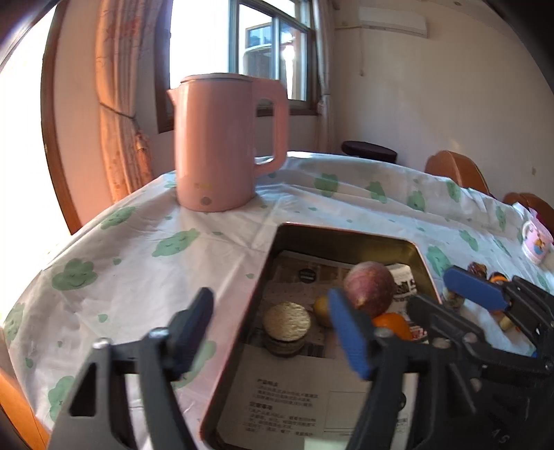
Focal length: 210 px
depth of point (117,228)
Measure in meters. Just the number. 0.241
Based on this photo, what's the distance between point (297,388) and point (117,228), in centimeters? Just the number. 29.0
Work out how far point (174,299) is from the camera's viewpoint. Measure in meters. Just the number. 0.182
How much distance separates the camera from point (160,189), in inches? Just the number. 13.7
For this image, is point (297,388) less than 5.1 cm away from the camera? No.
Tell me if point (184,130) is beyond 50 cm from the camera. No.
